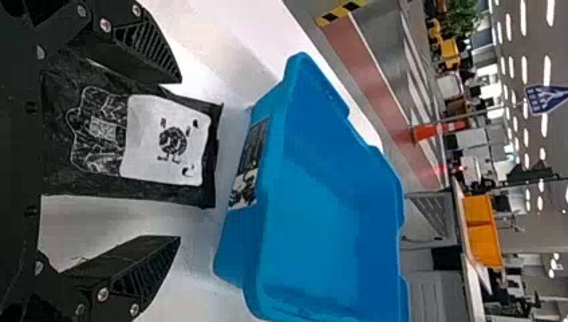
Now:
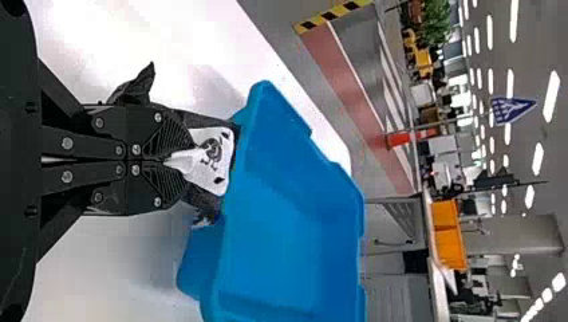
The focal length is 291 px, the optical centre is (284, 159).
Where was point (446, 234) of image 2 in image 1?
[479, 230]
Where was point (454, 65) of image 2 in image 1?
[483, 54]
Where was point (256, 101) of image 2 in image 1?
[293, 74]
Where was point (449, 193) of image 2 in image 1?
[479, 189]
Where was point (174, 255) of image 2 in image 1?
[211, 240]
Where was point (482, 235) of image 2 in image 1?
[517, 232]
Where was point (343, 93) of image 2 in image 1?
[366, 86]
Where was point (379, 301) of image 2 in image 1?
[410, 299]
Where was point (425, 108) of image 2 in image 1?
[452, 100]
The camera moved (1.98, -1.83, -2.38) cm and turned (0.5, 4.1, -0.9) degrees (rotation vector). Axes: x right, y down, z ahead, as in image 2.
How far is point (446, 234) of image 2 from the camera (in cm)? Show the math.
In image 1: (479, 230)
Lens distortion: small
With the camera's turn undone = (479, 230) rotated by (-0.5, -4.1, 0.9) degrees = (449, 232)
Parallax in x = 449 - 446 = 3 px, too small to triangulate
Depth ~ 204.6 cm
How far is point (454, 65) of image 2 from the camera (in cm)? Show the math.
In image 1: (483, 54)
Lens distortion: small
With the camera's turn undone = (483, 54) rotated by (-0.5, -4.1, 0.9) degrees = (455, 64)
Parallax in x = 455 - 454 = 1 px, too small to triangulate
Depth ~ 735.6 cm
